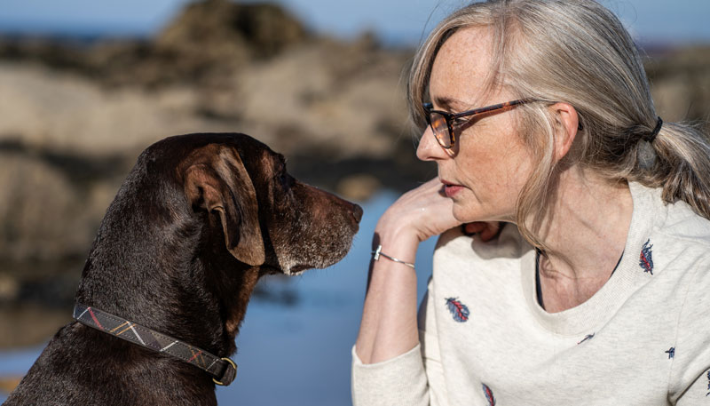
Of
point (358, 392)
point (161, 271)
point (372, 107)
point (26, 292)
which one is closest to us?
point (161, 271)

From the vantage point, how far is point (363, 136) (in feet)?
43.0

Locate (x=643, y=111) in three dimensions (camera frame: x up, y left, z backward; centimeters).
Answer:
(32, -100, -250)

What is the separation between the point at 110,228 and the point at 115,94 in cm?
1288

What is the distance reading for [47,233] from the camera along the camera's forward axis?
839 centimetres

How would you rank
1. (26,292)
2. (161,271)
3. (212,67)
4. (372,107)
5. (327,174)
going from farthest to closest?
1. (212,67)
2. (372,107)
3. (327,174)
4. (26,292)
5. (161,271)

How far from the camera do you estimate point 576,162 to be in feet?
8.38

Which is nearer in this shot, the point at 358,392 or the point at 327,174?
the point at 358,392

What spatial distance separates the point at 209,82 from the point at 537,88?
14509mm

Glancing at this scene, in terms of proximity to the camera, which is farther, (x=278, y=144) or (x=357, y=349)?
(x=278, y=144)

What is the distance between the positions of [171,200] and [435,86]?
3.30ft

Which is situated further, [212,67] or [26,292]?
[212,67]

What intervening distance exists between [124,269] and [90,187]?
8222mm

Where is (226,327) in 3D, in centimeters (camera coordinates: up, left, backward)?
(-46, 48, -268)

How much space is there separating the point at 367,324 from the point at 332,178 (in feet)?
26.8

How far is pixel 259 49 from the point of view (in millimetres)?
17891

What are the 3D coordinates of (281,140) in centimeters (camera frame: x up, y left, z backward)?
(112, 133, -1306)

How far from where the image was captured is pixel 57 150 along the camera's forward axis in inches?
464

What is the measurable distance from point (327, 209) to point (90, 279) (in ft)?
3.29

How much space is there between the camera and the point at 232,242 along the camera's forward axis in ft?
7.70

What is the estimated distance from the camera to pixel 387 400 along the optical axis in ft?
9.17

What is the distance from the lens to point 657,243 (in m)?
2.39

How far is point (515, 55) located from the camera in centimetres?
241
